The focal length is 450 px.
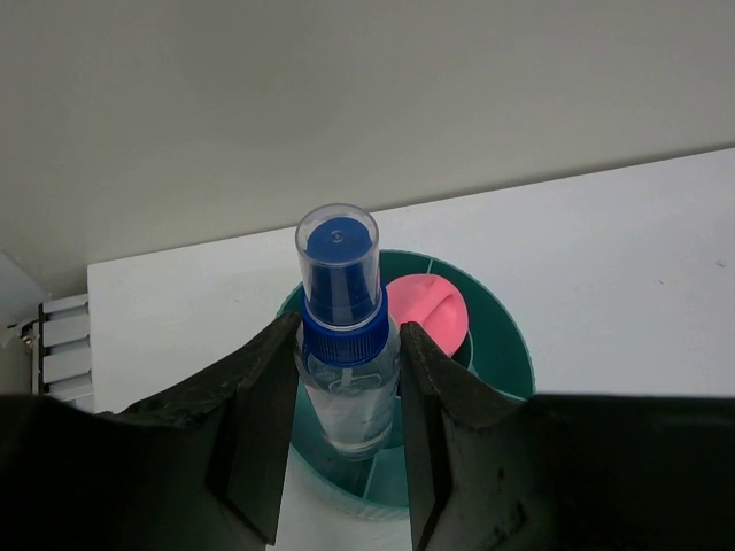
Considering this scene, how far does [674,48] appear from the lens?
1.233 ft

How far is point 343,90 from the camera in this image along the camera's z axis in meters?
0.302

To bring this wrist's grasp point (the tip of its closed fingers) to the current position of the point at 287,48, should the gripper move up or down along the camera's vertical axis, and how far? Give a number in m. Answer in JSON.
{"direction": "up", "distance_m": 0.153}

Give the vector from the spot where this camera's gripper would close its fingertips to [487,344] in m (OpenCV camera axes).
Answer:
(0.081, 0.024, 0.133)

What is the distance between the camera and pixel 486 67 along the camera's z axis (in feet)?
1.069

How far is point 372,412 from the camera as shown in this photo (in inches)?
6.16

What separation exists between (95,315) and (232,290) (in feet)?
0.330

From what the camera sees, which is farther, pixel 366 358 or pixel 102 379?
pixel 102 379

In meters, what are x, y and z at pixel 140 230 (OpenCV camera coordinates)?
(-0.175, -0.038, 0.346)

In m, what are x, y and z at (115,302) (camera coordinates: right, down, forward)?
(-0.193, 0.017, 0.343)

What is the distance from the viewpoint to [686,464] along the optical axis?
0.102 ft

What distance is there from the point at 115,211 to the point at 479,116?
11.40 inches

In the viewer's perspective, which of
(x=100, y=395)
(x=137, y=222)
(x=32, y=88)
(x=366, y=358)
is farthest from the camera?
(x=137, y=222)

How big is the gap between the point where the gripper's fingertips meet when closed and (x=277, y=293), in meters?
0.227

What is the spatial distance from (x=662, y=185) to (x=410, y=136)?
1.112 feet

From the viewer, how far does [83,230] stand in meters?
0.327

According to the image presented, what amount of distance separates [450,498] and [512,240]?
0.397 meters

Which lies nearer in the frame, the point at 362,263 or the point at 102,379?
the point at 362,263

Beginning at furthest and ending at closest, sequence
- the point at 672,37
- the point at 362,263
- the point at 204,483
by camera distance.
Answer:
the point at 672,37
the point at 362,263
the point at 204,483

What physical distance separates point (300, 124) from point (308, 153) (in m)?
0.028

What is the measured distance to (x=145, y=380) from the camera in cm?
31.3

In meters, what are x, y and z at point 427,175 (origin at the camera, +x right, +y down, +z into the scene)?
(0.055, -0.095, 0.410)

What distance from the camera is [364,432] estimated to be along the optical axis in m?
0.172

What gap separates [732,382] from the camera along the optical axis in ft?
1.239

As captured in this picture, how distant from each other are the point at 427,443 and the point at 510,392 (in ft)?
0.657

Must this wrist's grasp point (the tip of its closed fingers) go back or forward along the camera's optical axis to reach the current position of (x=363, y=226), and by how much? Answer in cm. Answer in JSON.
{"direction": "back", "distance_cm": 4.5}

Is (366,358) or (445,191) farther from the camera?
(445,191)
